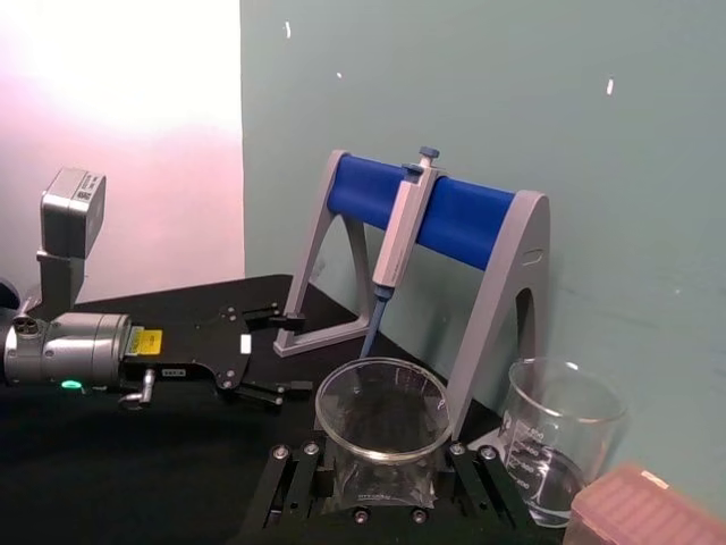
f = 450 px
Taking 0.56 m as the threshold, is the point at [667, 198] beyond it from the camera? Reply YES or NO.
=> NO
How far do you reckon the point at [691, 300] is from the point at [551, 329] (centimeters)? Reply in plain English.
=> Measured point to point, the point at [691, 300] and the point at [551, 329] are 13.0 cm apart.
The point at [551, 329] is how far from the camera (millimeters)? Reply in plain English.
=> In this image, the depth of the point at [551, 329] is roughly 456 mm.
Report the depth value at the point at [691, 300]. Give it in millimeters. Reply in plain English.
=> The distance between the lens and the point at [691, 300] is 350 mm.
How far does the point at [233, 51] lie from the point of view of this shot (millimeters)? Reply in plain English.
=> In this image, the depth of the point at [233, 51] is roughly 971 mm.
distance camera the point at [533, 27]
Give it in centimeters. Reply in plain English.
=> Along the camera's viewing axis, the point at [533, 27] is 42.4 cm out.
